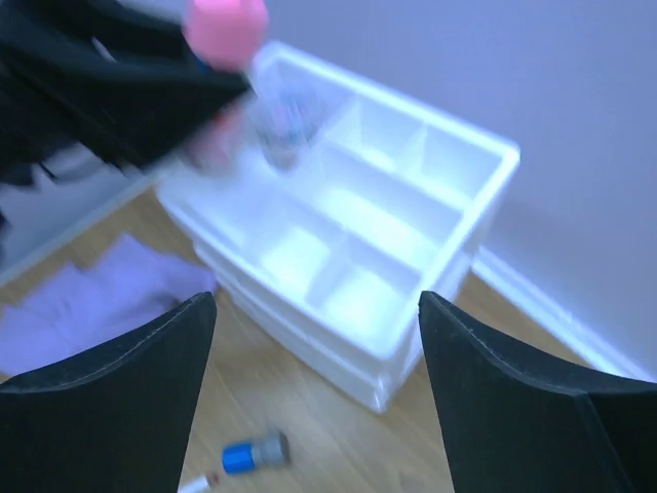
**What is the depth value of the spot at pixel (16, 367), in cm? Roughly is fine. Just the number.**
48

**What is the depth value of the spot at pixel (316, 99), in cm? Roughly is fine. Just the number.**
34

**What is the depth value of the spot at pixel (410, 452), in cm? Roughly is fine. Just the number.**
43

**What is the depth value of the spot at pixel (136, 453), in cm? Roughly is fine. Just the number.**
9

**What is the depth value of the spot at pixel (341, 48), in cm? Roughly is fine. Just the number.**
51

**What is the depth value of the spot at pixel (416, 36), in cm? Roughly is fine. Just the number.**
40

